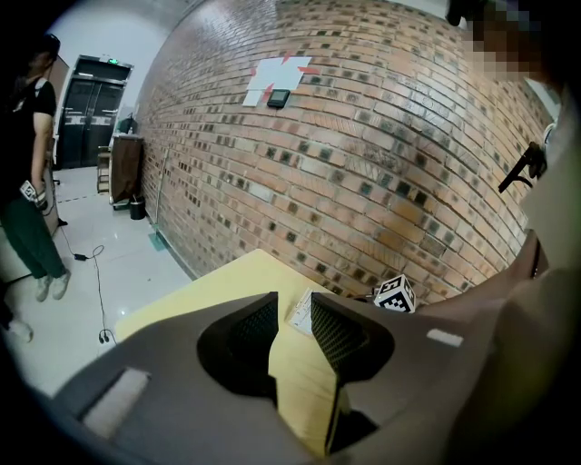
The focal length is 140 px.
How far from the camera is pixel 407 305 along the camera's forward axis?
20.0 cm

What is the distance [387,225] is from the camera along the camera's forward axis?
17.04 inches

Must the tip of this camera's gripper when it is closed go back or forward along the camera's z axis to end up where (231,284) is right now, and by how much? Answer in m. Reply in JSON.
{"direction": "forward", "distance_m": 0.301}

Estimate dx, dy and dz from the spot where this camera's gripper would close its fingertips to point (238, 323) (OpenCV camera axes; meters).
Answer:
(-0.034, -0.007, -0.053)

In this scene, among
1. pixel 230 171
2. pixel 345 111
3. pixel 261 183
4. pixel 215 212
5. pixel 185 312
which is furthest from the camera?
pixel 215 212

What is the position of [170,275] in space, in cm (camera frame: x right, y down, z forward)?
(-119.0, 45.4, 104.0)

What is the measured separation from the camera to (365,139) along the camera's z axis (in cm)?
39.4

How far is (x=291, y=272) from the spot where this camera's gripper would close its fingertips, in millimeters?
509

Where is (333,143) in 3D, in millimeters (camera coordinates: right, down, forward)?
(154, -317, 439)

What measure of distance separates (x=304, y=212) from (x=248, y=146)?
1.368 ft

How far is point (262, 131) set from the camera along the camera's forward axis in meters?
0.529

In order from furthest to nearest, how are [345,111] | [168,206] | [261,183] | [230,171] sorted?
[168,206] > [230,171] > [261,183] > [345,111]

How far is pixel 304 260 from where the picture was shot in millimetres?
591

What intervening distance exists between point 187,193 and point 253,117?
2.342 ft

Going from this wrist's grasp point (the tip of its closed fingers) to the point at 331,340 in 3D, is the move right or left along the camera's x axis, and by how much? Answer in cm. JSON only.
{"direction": "right", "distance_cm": 1.8}

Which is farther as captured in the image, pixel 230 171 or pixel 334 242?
pixel 230 171

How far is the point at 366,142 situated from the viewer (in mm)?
396

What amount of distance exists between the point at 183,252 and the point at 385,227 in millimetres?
1470

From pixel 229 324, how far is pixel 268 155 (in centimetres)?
61.9

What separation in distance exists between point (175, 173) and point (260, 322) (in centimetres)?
132.6

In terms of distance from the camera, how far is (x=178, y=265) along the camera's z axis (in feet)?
3.792

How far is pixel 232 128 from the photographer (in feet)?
1.914

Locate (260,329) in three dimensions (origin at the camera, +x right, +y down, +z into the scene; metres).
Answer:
(-0.020, 0.064, 0.075)

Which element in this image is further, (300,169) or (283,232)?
(283,232)

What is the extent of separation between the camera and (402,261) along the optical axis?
0.431m

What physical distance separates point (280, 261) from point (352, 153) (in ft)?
1.788

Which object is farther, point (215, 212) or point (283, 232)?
point (215, 212)
